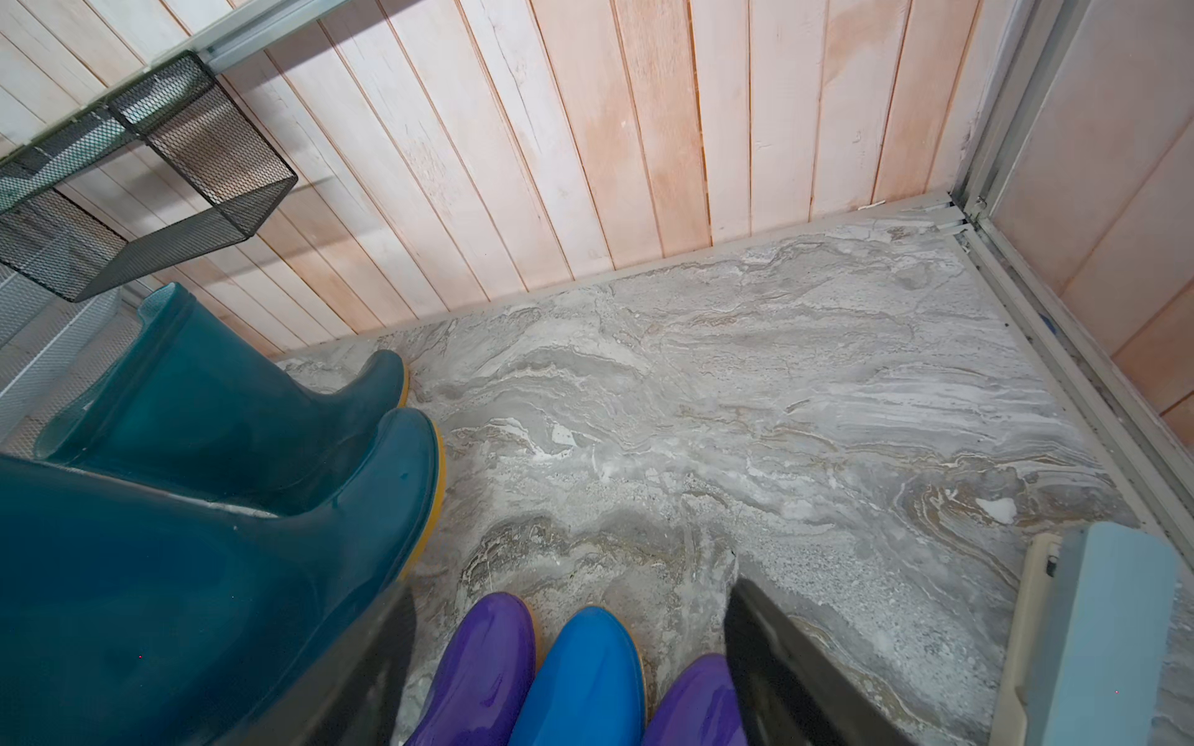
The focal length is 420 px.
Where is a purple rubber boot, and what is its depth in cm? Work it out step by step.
Position in the image: (487, 666)
Edges: (440, 662), (525, 697)
Size in pixels = √((525 − 440)² + (697 − 662)²) = 92 px
True size ≈ 7.5 cm
Depth = focal length × true size / size in pixels = 420 × 7.5 / 92 = 34.2 cm
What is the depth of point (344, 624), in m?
0.306
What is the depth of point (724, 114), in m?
0.448
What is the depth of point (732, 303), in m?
0.480
